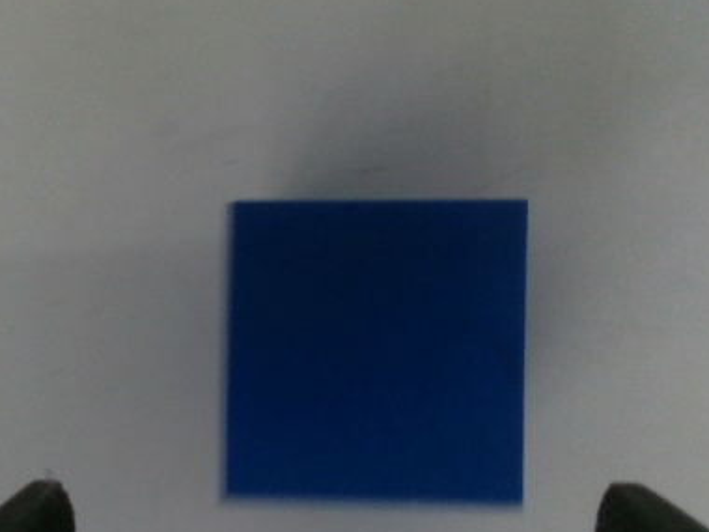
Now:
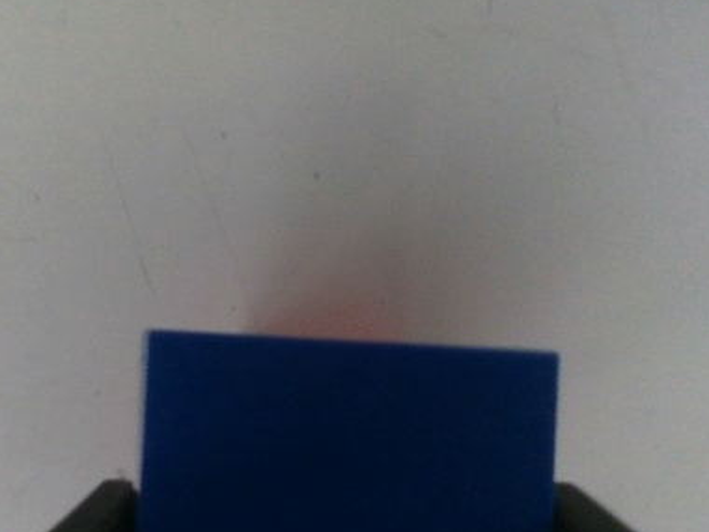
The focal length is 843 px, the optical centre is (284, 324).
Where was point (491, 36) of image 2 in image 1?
out of view
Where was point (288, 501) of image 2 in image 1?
moved
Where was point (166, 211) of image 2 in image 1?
out of view
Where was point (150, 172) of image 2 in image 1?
out of view
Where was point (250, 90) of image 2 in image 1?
out of view
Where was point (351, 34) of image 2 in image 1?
out of view
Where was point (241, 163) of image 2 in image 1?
out of view
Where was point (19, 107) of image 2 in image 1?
out of view
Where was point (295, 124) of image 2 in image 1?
out of view
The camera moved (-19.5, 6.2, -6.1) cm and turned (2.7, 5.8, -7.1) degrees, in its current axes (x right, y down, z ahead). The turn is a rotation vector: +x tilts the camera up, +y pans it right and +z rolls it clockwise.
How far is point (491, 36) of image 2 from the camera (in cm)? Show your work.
In image 1: out of view, so can't triangulate
Estimated depth ≈ 25.4 cm
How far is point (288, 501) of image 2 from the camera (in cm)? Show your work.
In image 1: it moved, so can't triangulate
Estimated depth ≈ 11.8 cm
